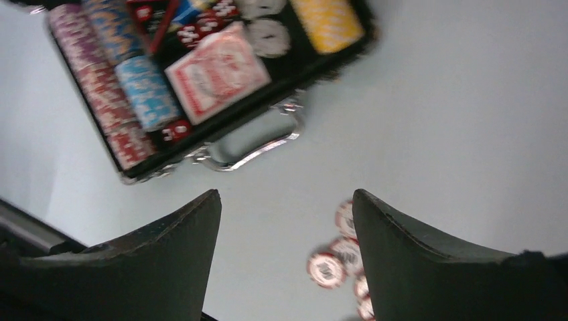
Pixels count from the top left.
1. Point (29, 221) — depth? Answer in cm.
Maybe 39.6 cm.
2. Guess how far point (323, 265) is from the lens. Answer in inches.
11.7 in.
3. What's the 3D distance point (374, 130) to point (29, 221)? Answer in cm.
Roughly 47.1 cm.
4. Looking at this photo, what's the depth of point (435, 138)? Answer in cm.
About 26.4 cm from the camera.
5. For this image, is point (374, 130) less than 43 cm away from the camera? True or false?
true
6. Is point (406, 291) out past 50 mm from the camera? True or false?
true
